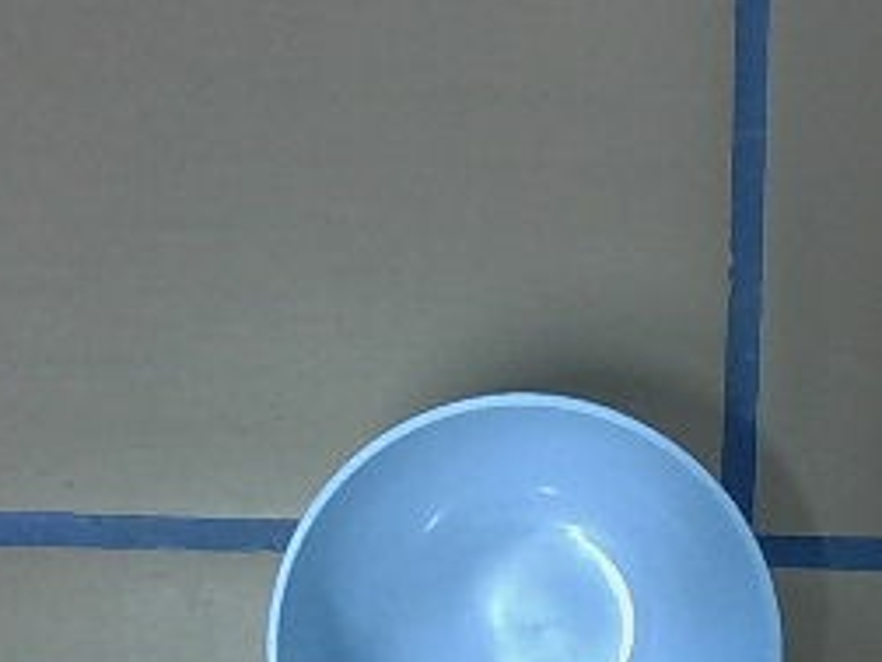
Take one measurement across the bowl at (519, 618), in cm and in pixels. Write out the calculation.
True size ≈ 13.8 cm
Edge pixels: (271, 649), (778, 649)
Size in the image = 778 - 271 = 507 px
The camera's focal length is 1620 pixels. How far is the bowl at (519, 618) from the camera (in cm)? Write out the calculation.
Distance from the camera = focal length × true size / size in the image = 1620 × 13.8 / 507 = 44.1 cm
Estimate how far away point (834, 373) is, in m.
0.481
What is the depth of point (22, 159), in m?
0.485
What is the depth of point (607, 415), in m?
0.438
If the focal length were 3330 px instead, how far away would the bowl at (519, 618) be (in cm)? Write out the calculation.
Distance from the camera = focal length × true size / size in the image = 3330 × 13.8 / 507 = 90.6 cm
